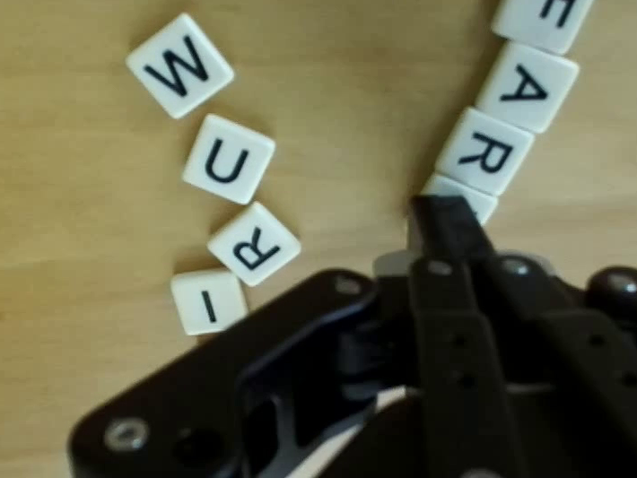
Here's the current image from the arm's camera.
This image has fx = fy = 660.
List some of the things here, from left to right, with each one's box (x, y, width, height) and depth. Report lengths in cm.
white letter tile: [126, 13, 108, 105]; 15.2 cm
white letter tile: [170, 269, 78, 66]; 18.0 cm
white letter tile: [182, 114, 93, 90]; 16.3 cm
white letter tile: [208, 203, 93, 83]; 17.3 cm
white letter tile: [436, 108, 98, 88]; 16.3 cm
white letter tile: [476, 42, 104, 92]; 15.6 cm

